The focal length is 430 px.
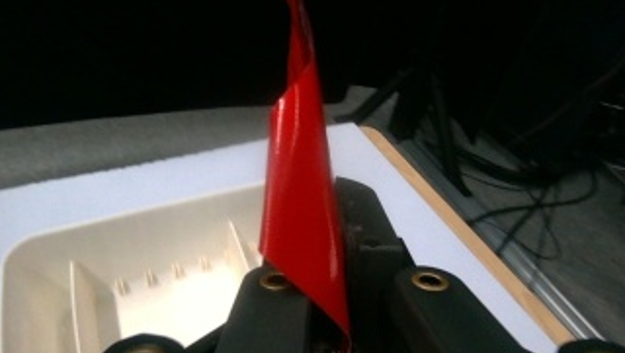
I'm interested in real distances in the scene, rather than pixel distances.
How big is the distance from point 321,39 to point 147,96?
60.2 cm

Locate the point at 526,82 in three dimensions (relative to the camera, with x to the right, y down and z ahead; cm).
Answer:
(63.2, -27.8, 131.1)

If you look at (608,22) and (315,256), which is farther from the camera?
(608,22)

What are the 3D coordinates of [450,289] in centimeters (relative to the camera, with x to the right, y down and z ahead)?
(2.2, 1.8, 6.9)

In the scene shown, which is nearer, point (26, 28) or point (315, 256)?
point (315, 256)

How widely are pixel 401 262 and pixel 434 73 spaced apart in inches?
58.75

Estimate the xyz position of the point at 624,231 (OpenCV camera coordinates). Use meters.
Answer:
(1.025, 0.182, 1.452)

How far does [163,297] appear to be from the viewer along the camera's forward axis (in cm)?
36.9

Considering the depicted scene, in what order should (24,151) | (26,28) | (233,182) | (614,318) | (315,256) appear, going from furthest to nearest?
1. (24,151)
2. (614,318)
3. (26,28)
4. (233,182)
5. (315,256)

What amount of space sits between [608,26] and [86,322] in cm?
133.1

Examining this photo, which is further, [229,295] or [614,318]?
[614,318]

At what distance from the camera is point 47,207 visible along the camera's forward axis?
1.393 feet

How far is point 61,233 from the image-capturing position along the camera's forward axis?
0.986 feet

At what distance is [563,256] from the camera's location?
132.8cm

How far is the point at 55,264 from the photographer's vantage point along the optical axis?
31.4 centimetres

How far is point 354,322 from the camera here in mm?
81

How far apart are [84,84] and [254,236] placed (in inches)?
44.01

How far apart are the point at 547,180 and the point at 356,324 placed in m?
1.681

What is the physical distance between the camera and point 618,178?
1.661 metres

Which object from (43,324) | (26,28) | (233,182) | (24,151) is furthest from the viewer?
(24,151)

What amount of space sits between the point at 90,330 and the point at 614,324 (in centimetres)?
133.3

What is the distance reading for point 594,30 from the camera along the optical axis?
115.6 centimetres

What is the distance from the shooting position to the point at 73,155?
4.525ft
